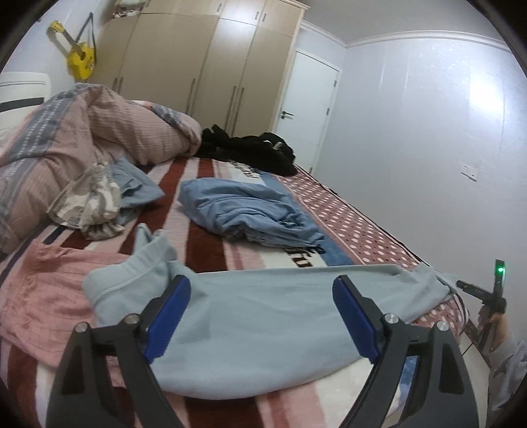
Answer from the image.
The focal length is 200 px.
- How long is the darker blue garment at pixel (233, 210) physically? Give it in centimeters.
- About 33.7 centimeters
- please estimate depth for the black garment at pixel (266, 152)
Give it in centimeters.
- About 101.2 centimeters
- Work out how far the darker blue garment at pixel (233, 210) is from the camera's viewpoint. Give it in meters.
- About 0.425 meters
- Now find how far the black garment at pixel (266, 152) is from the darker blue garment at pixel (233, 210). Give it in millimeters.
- About 682 millimeters
